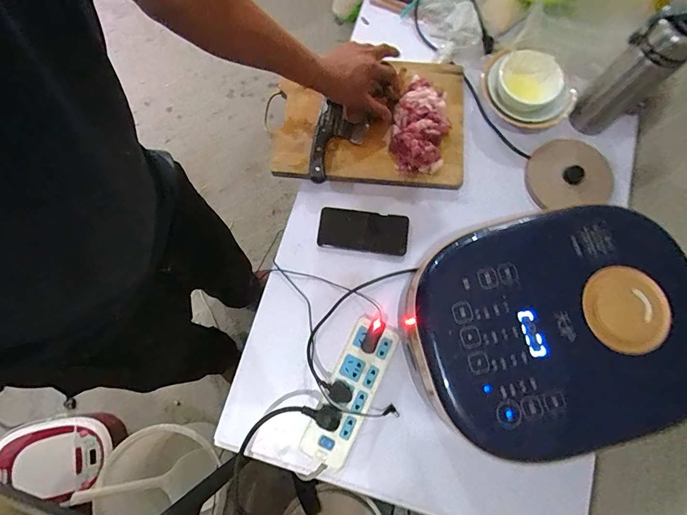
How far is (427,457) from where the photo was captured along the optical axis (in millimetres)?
614

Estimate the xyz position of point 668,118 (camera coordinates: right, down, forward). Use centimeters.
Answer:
(57.9, -24.9, 66.5)

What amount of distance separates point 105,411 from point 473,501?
4.111 feet

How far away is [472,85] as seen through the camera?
747 millimetres

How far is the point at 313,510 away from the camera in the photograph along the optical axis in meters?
1.031

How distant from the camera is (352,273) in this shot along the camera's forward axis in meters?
0.677

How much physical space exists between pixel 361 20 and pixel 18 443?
147.4cm

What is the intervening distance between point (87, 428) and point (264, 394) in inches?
33.87

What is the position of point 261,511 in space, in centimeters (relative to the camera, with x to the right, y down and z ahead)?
(-26.1, 81.0, 118.6)

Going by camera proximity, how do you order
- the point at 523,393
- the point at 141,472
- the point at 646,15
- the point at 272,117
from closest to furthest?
the point at 523,393, the point at 646,15, the point at 141,472, the point at 272,117

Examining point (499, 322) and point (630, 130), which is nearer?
point (499, 322)

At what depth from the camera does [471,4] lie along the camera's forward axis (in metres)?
0.734

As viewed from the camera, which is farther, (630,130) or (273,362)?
(630,130)

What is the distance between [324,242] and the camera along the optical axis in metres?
0.690

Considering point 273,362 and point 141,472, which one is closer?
point 273,362

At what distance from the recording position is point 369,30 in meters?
0.798

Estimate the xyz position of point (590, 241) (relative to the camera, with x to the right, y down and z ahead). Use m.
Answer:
(0.290, -0.019, 0.437)

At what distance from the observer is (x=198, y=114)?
62.57 inches

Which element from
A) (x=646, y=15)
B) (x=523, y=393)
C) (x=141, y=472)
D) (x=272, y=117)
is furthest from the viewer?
(x=272, y=117)

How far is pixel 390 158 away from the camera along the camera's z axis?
0.701 meters

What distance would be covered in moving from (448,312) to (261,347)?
357 mm

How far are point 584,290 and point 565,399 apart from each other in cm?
12.2

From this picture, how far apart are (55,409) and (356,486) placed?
1.255 metres
